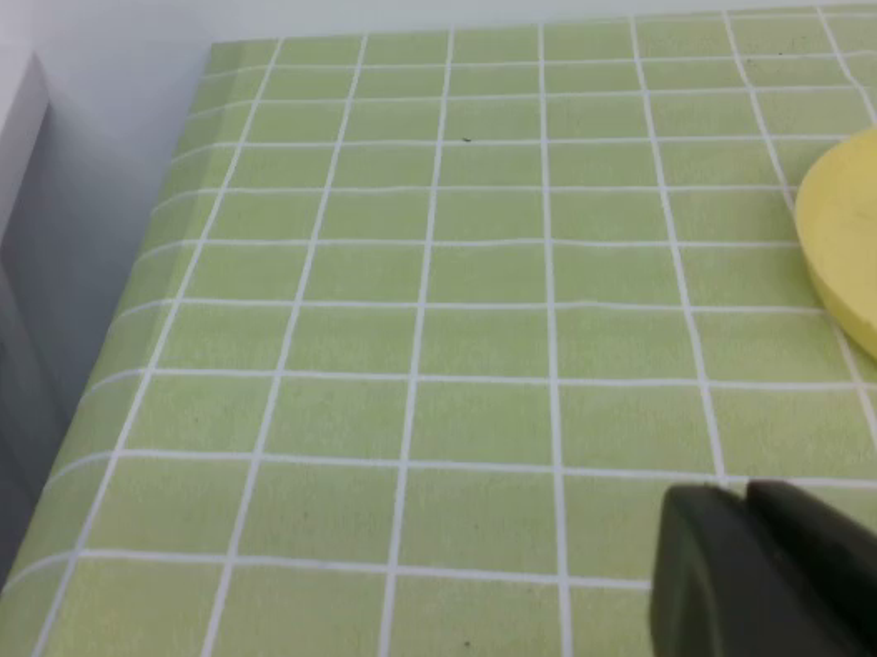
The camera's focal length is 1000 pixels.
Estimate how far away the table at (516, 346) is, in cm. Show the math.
Physical size ≈ 28.4 cm
Edges: (102, 346), (851, 346)
Size in pixels = 851 − 102 = 749 px
Depth = focal length × physical size / size in pixels = 1000 × 28.4 / 749 = 37.9 cm
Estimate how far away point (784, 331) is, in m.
0.371
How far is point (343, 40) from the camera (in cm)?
59.1
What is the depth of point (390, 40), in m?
0.585
